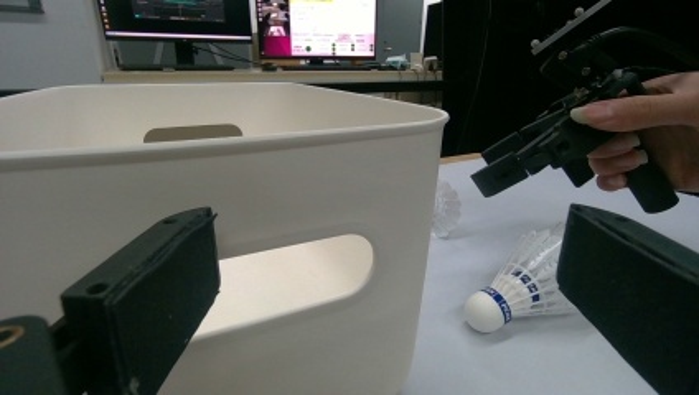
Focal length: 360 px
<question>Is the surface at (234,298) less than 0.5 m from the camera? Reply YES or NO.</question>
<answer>YES.</answer>
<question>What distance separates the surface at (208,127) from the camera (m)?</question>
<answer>Somewhere near 0.329 m.</answer>
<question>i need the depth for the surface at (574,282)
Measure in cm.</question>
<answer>Estimated at 8.7 cm.</answer>
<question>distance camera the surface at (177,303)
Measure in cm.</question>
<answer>I'd estimate 6.8 cm.</answer>
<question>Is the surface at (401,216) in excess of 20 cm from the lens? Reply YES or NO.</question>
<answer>NO.</answer>
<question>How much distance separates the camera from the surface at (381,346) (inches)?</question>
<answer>The depth is 6.1 in.</answer>
